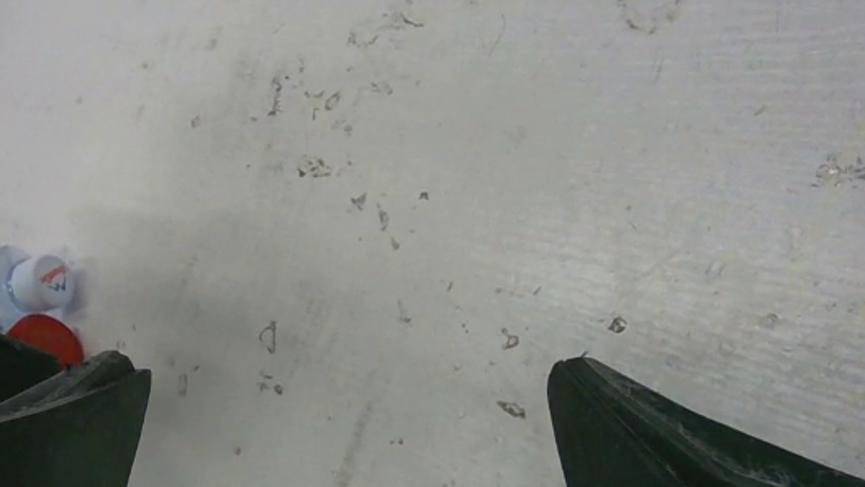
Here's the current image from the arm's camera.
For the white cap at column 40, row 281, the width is 1.2 in.
